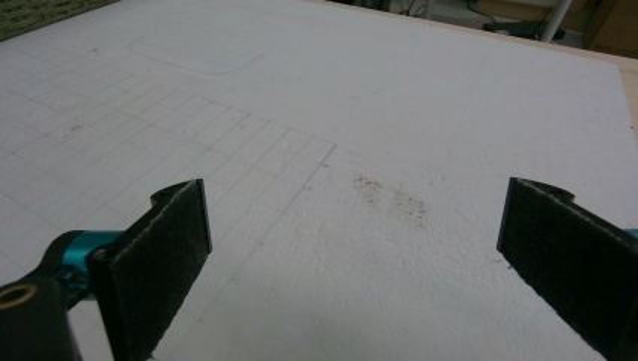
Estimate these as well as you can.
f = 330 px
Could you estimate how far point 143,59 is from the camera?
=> Maybe 0.328 meters.
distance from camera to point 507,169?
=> 0.222 meters from the camera.
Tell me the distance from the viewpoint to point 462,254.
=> Roughly 0.175 meters from the viewpoint.
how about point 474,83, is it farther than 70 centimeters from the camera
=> no
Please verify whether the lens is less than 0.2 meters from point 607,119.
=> no
